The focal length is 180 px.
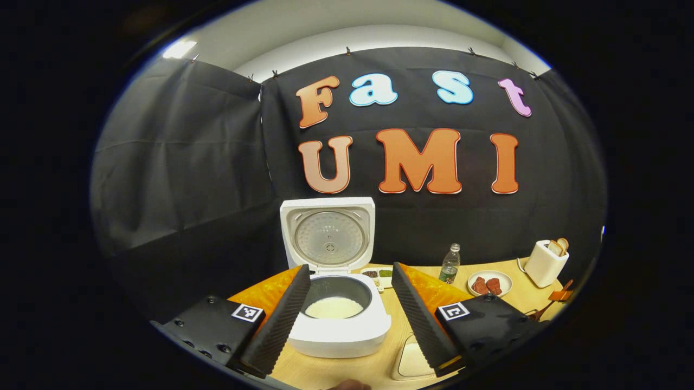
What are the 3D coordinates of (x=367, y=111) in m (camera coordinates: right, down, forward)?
(0.093, -0.471, 0.739)

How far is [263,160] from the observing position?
38.70 inches

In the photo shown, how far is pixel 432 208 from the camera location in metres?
0.697

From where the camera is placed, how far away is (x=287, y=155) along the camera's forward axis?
3.350 ft

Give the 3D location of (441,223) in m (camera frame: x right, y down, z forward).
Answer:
(0.419, 0.134, 0.687)

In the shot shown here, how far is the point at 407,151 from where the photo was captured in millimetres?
693

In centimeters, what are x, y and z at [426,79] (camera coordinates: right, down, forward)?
(37.3, -63.6, 56.9)

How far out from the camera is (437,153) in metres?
0.638

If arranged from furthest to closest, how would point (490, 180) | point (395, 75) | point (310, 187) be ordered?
1. point (310, 187)
2. point (395, 75)
3. point (490, 180)

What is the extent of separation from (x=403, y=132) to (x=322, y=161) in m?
0.451

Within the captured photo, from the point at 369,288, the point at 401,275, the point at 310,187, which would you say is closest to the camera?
the point at 401,275

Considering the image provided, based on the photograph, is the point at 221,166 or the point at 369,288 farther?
the point at 221,166

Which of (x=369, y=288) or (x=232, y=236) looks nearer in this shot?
(x=369, y=288)

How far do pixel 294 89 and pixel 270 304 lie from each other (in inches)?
48.97

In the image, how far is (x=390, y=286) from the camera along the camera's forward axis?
591 mm

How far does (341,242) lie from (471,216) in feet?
1.922

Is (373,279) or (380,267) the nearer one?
(373,279)

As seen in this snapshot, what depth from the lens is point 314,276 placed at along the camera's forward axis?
0.496m

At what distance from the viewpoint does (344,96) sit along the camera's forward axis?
2.534 feet

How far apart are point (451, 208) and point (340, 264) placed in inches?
21.01

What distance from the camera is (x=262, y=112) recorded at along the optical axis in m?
0.983

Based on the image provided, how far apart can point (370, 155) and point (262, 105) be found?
3.038 feet

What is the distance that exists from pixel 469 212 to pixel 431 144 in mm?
376
